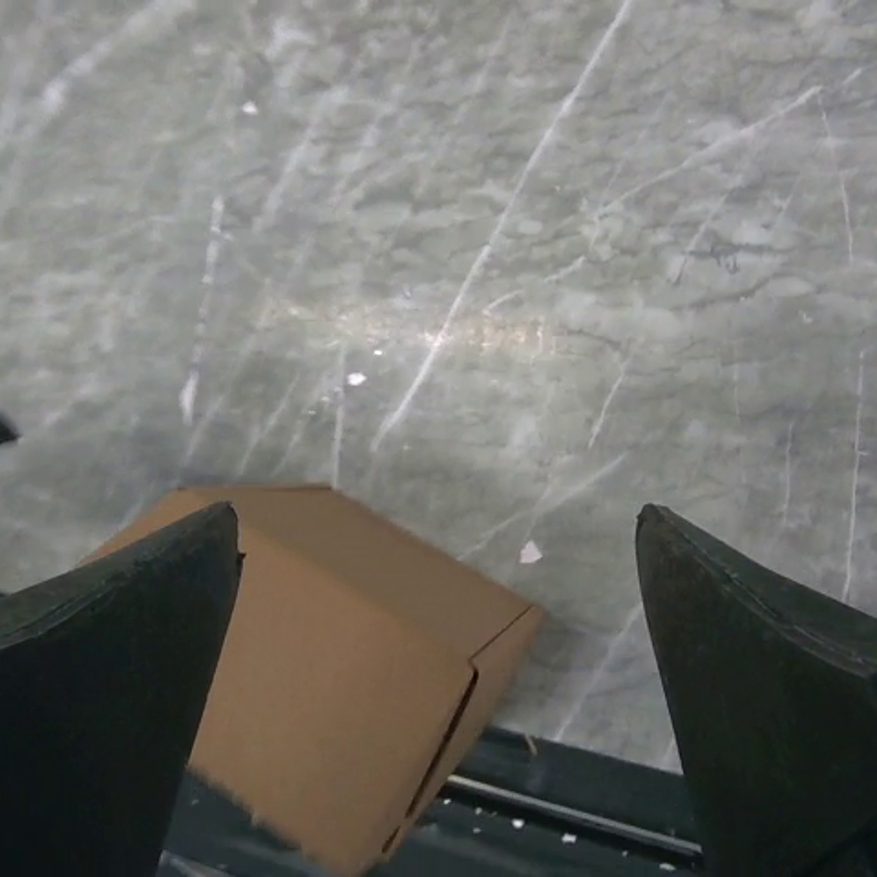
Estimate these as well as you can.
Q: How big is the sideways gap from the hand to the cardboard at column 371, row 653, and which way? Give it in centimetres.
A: About 2.0cm left, I think.
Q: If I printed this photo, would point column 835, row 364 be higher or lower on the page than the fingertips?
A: In the photo, point column 835, row 364 appears higher than the fingertips.
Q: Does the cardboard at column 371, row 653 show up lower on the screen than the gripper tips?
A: Yes.
